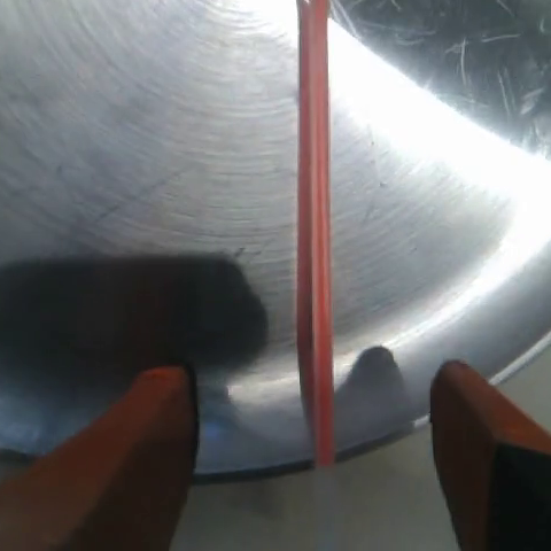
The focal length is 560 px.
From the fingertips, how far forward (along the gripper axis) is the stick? 3.7 cm
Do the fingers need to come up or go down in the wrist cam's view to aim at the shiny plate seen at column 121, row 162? Up
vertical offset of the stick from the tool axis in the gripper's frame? 2.5 cm up
